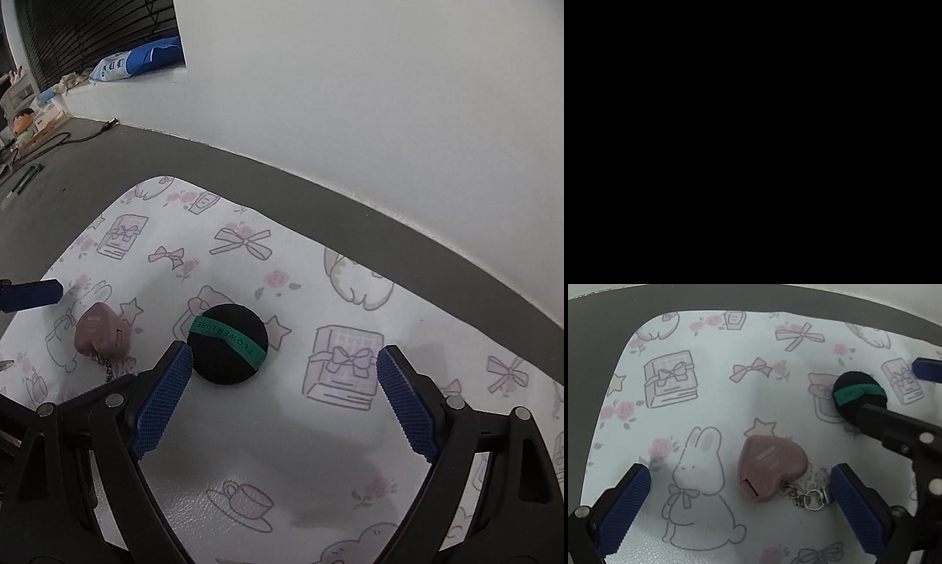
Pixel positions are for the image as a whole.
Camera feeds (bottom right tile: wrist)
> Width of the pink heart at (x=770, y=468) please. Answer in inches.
1.3 inches
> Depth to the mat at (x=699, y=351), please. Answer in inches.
6.1 inches
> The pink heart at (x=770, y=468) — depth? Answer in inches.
3.9 inches
